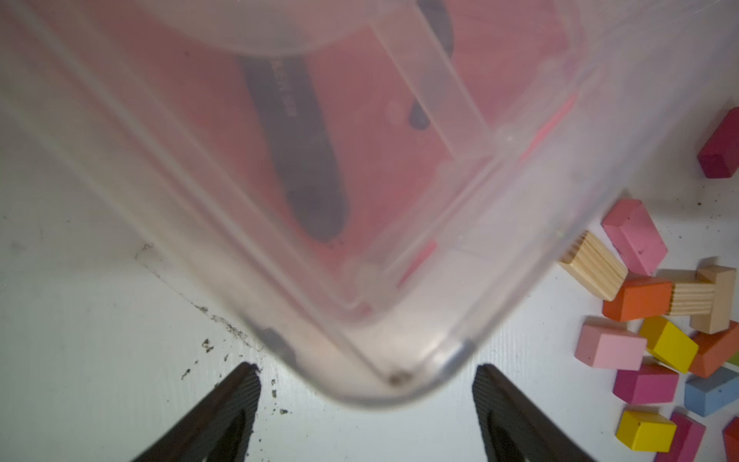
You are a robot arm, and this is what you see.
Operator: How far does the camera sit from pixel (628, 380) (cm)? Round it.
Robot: It's roughly 24 cm from the lens.
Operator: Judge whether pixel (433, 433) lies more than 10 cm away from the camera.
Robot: yep
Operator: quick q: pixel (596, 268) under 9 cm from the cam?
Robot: nope
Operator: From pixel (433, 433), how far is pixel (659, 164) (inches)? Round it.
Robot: Estimated: 12 in.
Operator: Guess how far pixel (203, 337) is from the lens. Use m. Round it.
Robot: The depth is 0.15 m.
